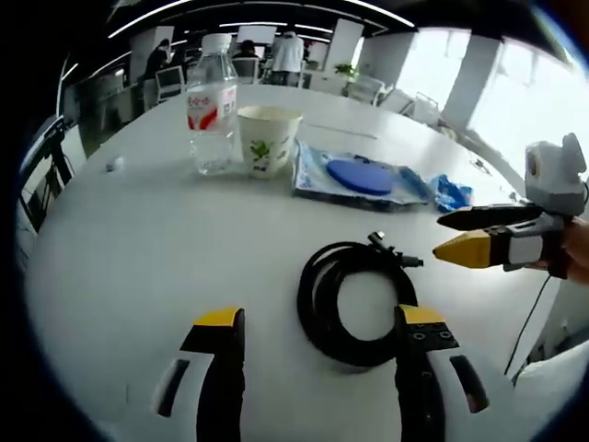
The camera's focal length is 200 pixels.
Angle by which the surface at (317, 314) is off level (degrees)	9
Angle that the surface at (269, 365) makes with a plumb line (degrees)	90
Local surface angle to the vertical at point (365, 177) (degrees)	88
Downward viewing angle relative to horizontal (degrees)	46
